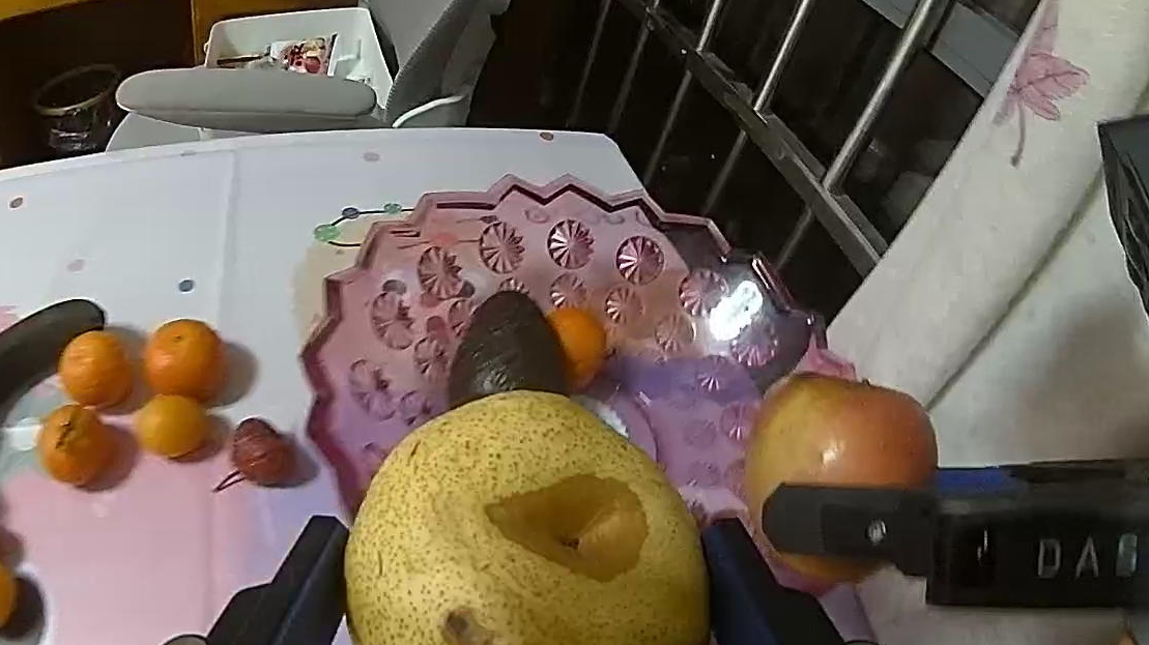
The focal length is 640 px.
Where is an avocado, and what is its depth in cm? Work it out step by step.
Pixel: (511, 349)
Endpoints: (457, 351), (558, 340)
Size in the image = sqrt((558 - 457)^2 + (351 - 340)^2) = 102 px
Physical size: about 4.9 cm
Depth = focal length * physical size / size in the image = 640 * 4.9 / 102 = 30.7 cm
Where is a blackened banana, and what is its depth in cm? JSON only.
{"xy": [22, 353], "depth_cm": 27.7}
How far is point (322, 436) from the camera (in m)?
0.238
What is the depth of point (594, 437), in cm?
11.3
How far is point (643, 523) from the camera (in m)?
0.105
